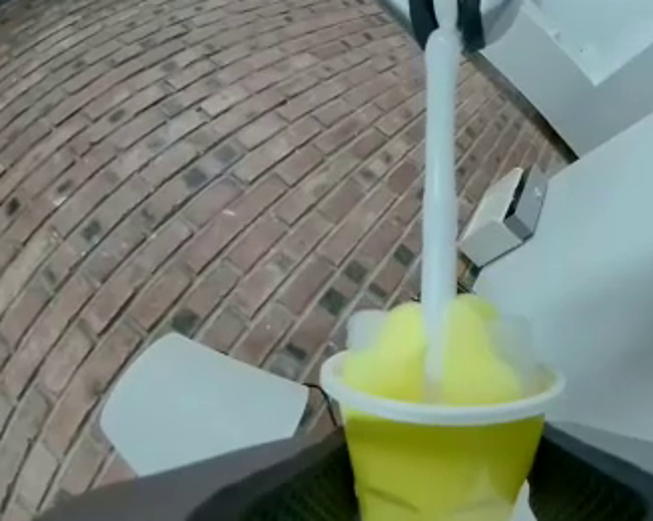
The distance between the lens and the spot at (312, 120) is 28 inches.
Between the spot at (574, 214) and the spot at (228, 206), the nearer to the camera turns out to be the spot at (574, 214).
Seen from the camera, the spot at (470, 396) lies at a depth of 2 inches.
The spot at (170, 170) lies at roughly 23 inches from the camera.
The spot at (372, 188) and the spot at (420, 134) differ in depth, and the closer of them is the spot at (372, 188).
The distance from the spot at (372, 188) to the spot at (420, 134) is 10 inches.
